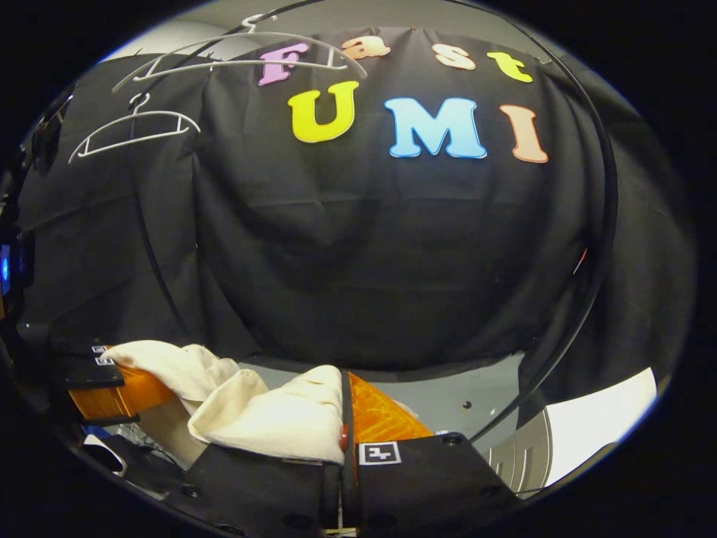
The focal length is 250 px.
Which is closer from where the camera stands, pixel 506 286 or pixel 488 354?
pixel 506 286

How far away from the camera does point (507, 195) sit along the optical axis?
67.4 cm

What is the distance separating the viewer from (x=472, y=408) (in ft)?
2.71

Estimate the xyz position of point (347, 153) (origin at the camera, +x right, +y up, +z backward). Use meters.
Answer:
(-0.029, 0.444, -0.724)

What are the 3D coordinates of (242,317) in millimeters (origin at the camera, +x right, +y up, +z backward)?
(-533, -252, -989)

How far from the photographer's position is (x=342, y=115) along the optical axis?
681mm

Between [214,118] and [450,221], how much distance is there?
111.6cm

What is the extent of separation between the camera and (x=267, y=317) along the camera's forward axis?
96.5 centimetres

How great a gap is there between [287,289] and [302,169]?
1.718 feet

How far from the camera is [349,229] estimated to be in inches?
31.56

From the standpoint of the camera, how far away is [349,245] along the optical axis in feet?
2.69

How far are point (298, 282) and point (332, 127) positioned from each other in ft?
2.20

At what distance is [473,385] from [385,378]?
1.495ft

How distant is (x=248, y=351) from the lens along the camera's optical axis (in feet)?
3.53

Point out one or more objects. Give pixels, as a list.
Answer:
- white plastic hangers [136,128]

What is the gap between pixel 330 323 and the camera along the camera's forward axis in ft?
3.11

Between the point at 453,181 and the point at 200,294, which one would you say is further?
the point at 200,294
